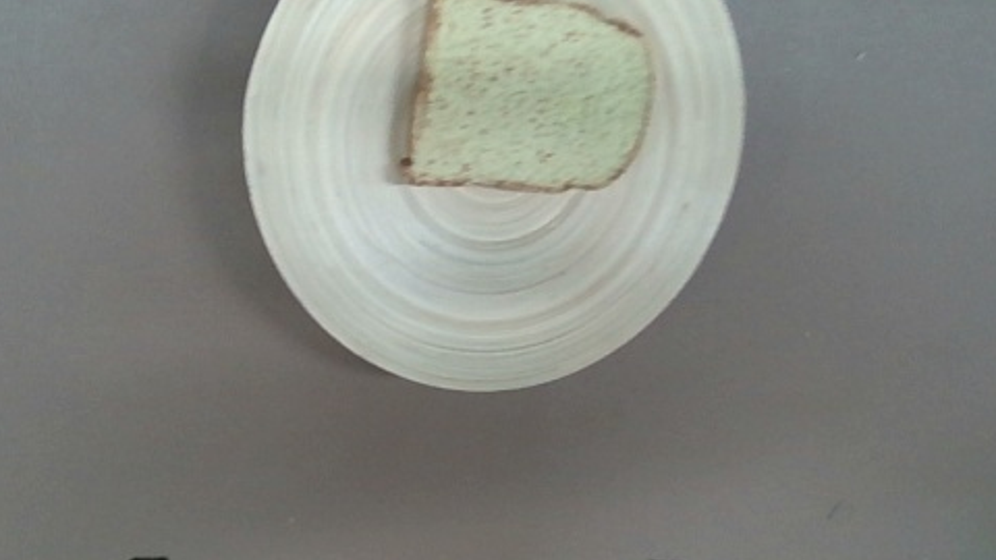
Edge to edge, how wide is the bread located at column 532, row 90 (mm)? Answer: 141 mm
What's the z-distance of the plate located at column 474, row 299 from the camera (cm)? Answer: 51.0 cm
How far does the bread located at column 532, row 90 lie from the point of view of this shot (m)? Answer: 0.466 m
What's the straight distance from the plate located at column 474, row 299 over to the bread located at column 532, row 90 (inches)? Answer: 5.2 in
